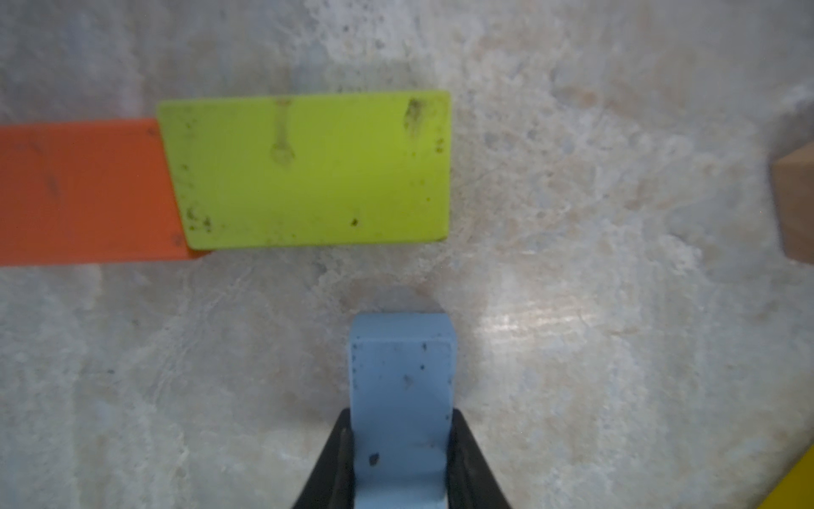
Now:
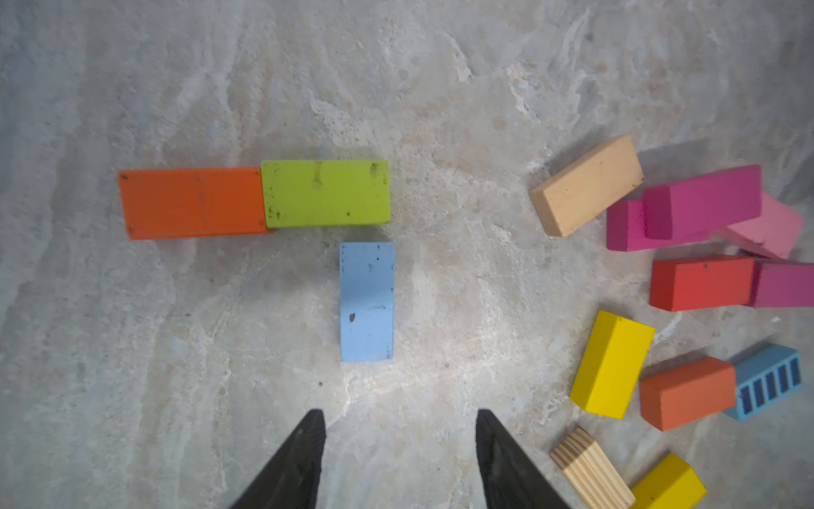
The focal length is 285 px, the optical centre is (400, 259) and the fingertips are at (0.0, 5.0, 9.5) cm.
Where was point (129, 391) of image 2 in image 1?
[56, 463]
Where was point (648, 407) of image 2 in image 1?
out of view
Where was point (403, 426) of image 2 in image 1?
out of view
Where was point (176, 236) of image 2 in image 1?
[29, 263]
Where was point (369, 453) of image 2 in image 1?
out of view
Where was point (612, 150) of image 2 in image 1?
out of view
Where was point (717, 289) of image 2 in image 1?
out of view
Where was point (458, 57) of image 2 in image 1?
out of view
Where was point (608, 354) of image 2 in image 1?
out of view
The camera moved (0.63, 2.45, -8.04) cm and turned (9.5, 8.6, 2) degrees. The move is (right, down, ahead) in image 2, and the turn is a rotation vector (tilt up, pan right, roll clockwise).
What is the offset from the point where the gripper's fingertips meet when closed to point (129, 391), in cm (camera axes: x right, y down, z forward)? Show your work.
Same point in image 1: (56, 463)
Lens distortion: small
Corrected for the turn = (56, 463) rotated by (-9.5, -8.6, -2) degrees = (-150, 638)
Shift in x = -150 - 129 = -279 px
Pixels from centre = -150 - 400 = -550 px
Depth = (focal length * move right - pixels from centre * move ahead) / shift = (285 * 0.63 - (-550) * (-8.04)) / (-279) = (179.55 - 4422) / (-279) = -4242.45 / (-279) = 15.2 cm
Right of the camera ≈ -14.5 cm
Down from the camera ≈ 6.6 cm
From the fingertips = (right, down, depth) - fingertips = (-14.5, 6.6, 15.2) - (0.0, 5.0, 9.5) = (-14.5, 1.6, 5.7) cm
Between the fingers? no
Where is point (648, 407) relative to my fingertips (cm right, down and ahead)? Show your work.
Same point in image 1: out of view, so can't triangulate
Depth by eye ≈ 19.8 cm
Right of the camera ≈ 17.3 cm
Down from the camera ≈ 9.7 cm
From the fingertips = (right, down, depth) - fingertips = (17.3, 9.7, 19.8) - (0.0, 5.0, 9.5) = (17.3, 4.7, 10.3) cm
Between the fingers? no
